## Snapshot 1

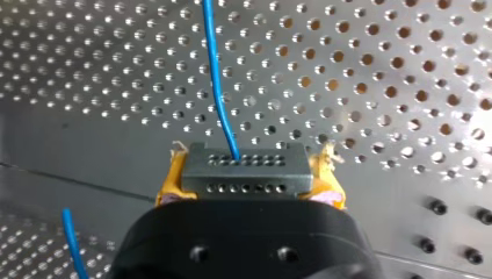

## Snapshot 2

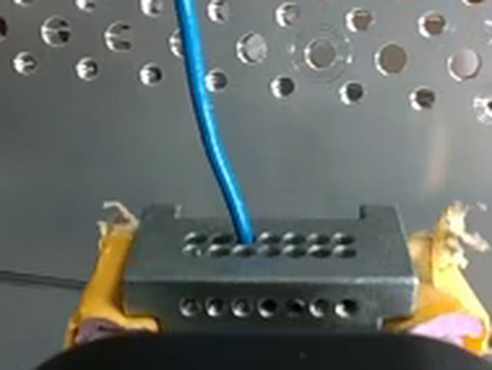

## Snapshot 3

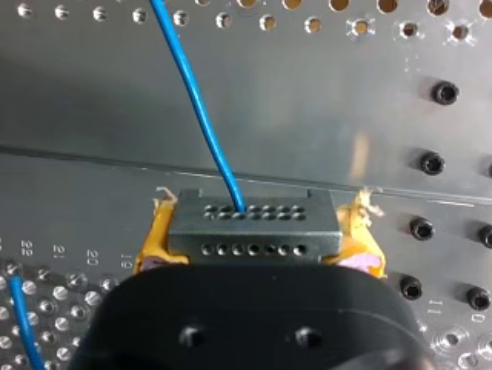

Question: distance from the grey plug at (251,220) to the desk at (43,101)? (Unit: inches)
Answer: around 6.6 in

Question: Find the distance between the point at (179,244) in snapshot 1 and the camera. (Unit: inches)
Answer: around 3.0 in

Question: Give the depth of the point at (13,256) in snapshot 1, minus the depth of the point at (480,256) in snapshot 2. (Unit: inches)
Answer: 6.0 in

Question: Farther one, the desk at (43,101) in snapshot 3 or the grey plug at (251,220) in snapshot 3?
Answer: the desk

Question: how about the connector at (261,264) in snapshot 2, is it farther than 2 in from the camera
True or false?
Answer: true

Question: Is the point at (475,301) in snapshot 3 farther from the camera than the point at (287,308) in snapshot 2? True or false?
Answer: true

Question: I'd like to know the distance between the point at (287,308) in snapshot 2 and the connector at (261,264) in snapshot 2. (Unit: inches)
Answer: around 0.3 in

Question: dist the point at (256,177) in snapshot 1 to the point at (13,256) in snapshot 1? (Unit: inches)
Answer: around 15.1 in

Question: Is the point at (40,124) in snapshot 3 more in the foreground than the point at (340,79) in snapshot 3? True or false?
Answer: false

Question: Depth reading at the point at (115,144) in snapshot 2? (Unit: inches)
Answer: around 9.5 in

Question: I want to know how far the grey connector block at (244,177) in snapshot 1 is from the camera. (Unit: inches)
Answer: around 4.5 in

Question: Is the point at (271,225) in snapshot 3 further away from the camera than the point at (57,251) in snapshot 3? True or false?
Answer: false

